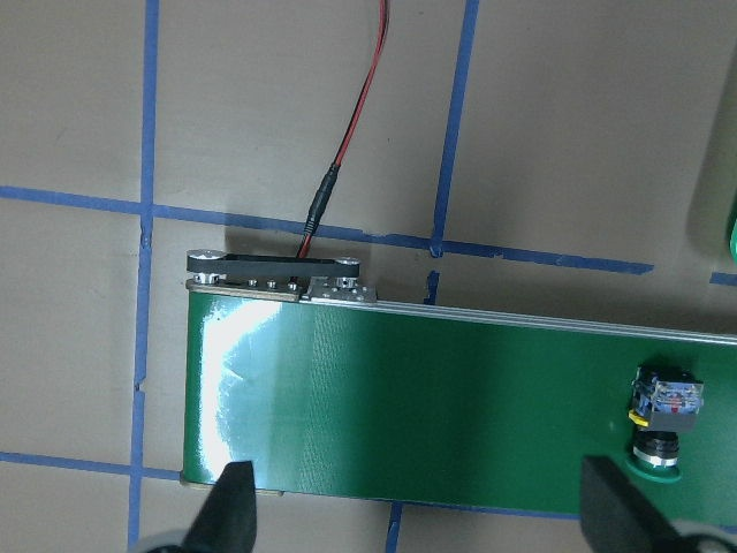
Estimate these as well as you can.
<question>Quick one: depth of the spot at (78, 136)?</question>
<answer>about 42.3 cm</answer>
<question>how about the spot at (392, 350), is it farther than 20 cm from the camera
(Y/N)</question>
<answer>Y</answer>
<question>Give the depth of the spot at (331, 431) relative to the camera.</question>
<answer>about 40.1 cm</answer>
